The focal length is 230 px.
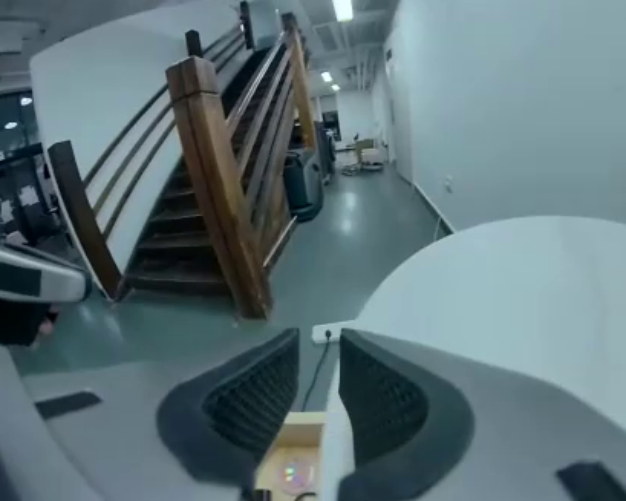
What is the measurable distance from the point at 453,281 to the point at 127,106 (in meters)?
2.840

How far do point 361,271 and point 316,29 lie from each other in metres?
3.449

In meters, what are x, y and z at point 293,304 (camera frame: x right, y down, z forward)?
(-0.117, 0.318, 1.374)

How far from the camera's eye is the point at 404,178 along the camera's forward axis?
10.154ft

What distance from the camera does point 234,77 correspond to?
318.3 cm

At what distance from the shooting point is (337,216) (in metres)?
2.401

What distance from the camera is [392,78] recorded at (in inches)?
101.01

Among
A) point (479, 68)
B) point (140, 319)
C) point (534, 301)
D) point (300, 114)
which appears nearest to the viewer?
point (534, 301)

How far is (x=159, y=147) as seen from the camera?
210.9cm

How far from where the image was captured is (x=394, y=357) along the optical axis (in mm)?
82

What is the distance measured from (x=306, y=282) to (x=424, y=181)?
1.614 metres

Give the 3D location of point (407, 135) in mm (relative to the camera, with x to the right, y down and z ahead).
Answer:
(1169, -1393, 2500)

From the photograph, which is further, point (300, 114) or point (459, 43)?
point (300, 114)

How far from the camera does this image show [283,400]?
0.315ft

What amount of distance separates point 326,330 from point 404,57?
2.704 metres

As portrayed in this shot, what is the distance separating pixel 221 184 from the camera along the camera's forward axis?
909 mm

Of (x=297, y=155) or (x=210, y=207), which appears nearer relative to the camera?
(x=210, y=207)

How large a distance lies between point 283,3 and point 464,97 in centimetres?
234.7

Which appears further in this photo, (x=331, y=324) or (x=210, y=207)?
(x=331, y=324)

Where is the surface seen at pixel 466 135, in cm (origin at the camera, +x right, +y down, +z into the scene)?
(86.9, -63.1, 106.1)

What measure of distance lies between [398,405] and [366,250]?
66.93 inches

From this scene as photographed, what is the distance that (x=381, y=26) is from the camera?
97.09 inches

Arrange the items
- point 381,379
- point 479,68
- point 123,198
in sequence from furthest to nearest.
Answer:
point 123,198, point 479,68, point 381,379
